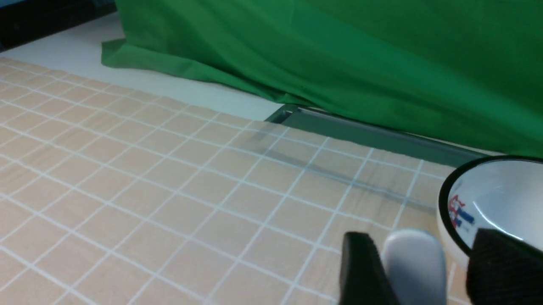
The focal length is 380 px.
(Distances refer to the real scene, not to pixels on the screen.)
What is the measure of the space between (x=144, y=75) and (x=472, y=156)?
17.84 inches

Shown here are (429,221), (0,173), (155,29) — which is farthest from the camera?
(155,29)

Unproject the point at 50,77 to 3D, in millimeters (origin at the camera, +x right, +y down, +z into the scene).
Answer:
(-351, -126, 593)

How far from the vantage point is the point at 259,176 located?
373mm

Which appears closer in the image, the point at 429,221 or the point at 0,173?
the point at 429,221

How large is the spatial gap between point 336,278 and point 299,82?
26.2cm

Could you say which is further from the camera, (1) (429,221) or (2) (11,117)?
(2) (11,117)

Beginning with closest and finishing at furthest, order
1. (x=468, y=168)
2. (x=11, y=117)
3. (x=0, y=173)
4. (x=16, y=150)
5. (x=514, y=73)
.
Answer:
1. (x=468, y=168)
2. (x=514, y=73)
3. (x=0, y=173)
4. (x=16, y=150)
5. (x=11, y=117)

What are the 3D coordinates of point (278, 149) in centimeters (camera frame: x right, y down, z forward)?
(0.0, -1.0, 40.3)

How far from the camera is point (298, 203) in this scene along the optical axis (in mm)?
339

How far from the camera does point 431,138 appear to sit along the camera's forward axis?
1.314 ft

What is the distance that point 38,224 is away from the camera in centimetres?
34.1

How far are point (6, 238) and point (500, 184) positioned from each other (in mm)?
399

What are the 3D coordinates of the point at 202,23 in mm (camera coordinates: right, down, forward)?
(-102, -181, 514)

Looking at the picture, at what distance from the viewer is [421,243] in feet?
0.340

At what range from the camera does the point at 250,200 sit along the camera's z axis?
0.346m

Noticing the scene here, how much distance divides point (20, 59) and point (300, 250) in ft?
2.085

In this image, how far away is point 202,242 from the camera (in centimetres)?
31.2

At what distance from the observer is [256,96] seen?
500mm

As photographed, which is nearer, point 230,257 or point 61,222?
point 230,257

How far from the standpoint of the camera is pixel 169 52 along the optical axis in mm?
568

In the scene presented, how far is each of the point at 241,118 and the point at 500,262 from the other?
381mm

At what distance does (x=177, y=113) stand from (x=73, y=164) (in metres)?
0.131
